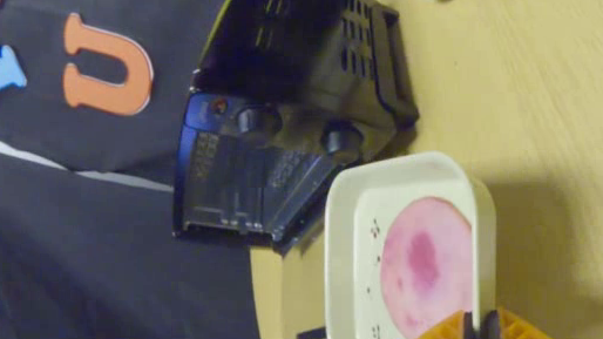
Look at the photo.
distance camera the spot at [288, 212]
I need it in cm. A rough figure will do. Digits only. 48
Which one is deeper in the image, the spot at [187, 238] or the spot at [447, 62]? spot at [187, 238]
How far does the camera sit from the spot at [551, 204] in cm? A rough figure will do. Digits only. 18
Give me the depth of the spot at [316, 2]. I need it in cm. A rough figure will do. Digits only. 36
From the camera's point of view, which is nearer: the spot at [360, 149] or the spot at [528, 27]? spot at [528, 27]
